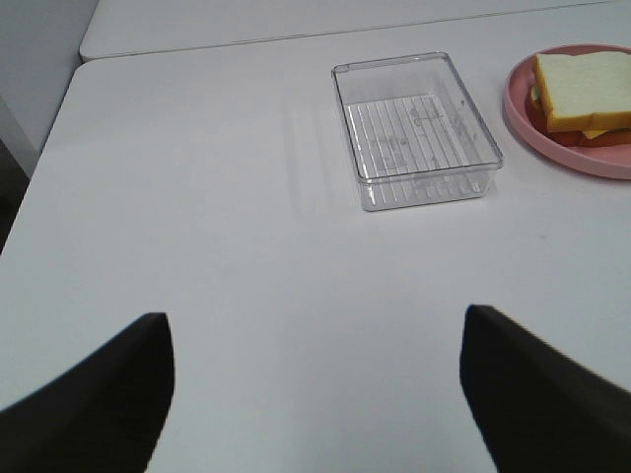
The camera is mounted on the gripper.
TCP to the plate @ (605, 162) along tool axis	34cm
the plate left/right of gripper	Right
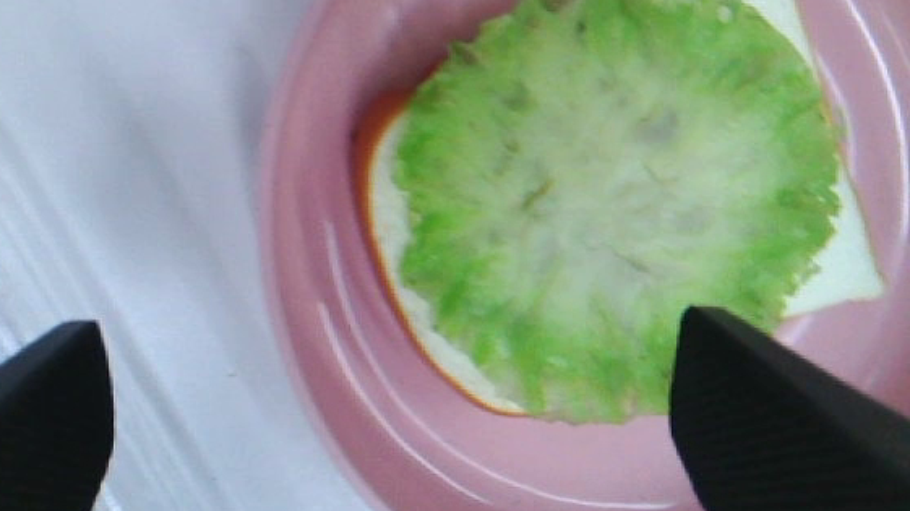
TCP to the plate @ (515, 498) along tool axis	8cm
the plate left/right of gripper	Right
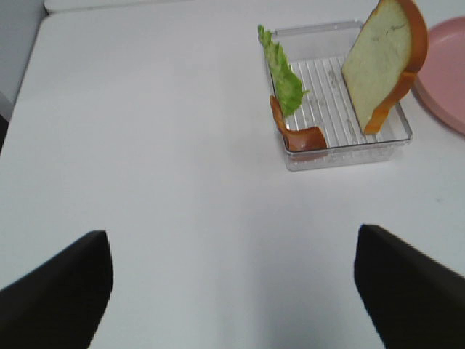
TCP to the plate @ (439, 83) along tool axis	36cm
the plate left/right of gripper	Right
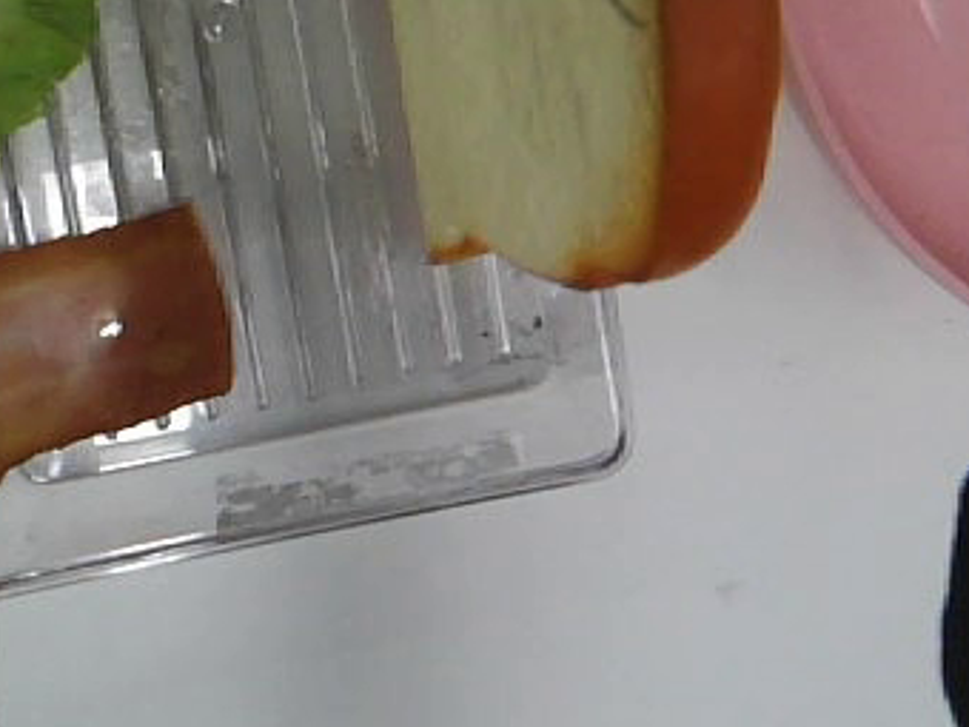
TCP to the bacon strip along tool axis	17cm
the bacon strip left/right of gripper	Left
